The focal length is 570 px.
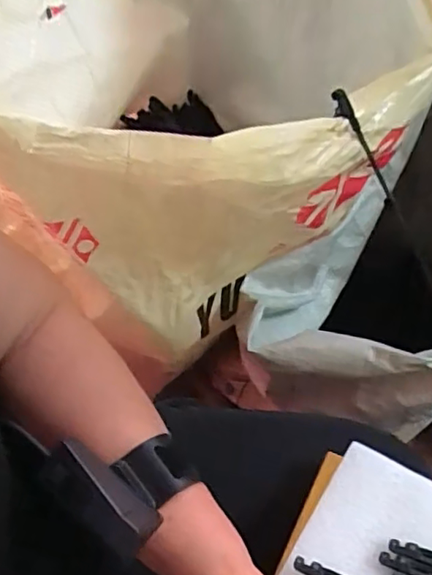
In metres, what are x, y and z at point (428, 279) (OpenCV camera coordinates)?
(0.283, 0.003, 0.847)

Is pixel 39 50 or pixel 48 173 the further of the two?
pixel 39 50

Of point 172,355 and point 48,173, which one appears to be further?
point 172,355

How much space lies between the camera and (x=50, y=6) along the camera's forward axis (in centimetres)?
55.9

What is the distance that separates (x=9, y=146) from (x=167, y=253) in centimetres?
15.6

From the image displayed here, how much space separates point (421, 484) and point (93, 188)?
0.889ft

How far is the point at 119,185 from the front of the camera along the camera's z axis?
0.359m

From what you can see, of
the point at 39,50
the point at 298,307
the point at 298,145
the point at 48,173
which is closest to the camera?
the point at 48,173

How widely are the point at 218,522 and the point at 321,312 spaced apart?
0.404 m

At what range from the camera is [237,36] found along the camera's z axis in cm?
71.4

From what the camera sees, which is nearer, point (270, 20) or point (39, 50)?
point (39, 50)

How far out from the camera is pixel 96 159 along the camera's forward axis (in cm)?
33.4

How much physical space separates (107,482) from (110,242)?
0.185 metres

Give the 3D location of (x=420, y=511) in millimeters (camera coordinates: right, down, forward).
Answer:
(126, 140, 348)

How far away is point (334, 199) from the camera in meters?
0.528

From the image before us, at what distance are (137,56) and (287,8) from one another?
0.159 m

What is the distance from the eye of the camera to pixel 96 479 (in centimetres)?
27.3

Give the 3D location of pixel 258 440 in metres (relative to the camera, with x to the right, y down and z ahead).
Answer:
(0.032, 0.119, 0.431)

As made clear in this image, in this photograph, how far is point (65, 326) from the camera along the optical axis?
0.352m

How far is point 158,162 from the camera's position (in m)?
0.339

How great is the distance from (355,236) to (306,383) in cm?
20.6

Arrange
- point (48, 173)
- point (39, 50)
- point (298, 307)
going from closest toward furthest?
point (48, 173) → point (39, 50) → point (298, 307)

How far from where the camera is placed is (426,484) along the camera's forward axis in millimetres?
360
